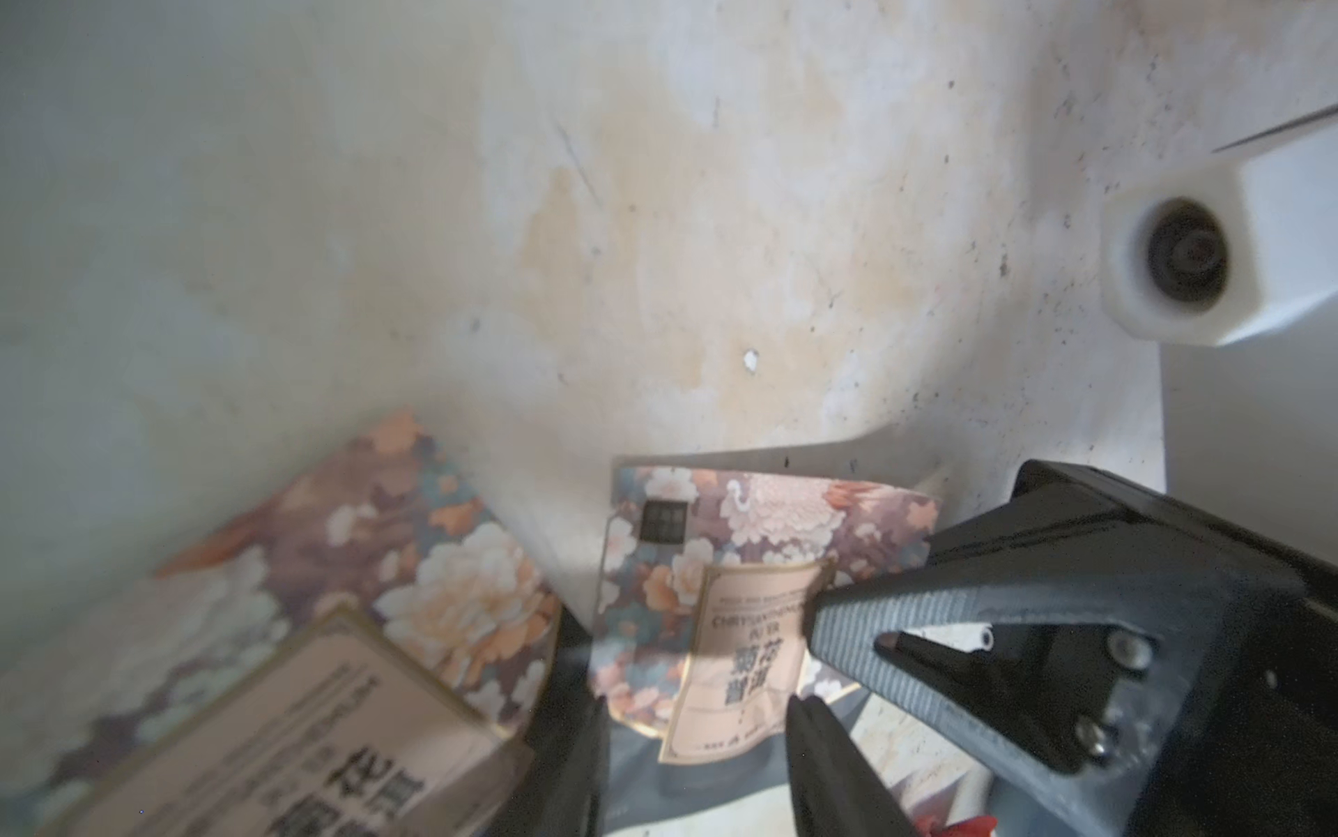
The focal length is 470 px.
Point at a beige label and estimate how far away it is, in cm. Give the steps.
Location: (741, 678)
Endpoints: (720, 760), (769, 566)
Apparent size = sqrt((769 - 720)^2 + (760 - 566)^2) = 200 px
Physical size ≈ 5.0 cm
Distance = focal length * physical size / apparent size = 470 * 5.0 / 200 = 11.8 cm
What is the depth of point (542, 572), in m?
0.08
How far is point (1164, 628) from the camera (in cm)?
8.4
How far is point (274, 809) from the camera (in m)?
0.07
